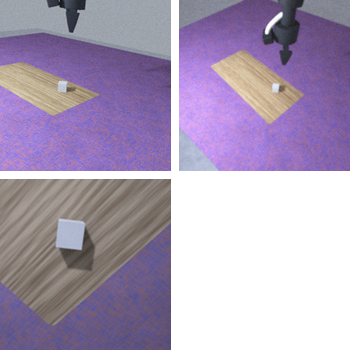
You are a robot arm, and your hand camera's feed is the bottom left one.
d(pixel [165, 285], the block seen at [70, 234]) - 14 cm
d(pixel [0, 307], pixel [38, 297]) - 5 cm
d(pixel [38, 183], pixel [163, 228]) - 15 cm
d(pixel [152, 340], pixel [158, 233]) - 15 cm
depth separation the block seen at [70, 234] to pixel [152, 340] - 8 cm
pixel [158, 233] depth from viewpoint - 28 cm
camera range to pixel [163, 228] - 28 cm
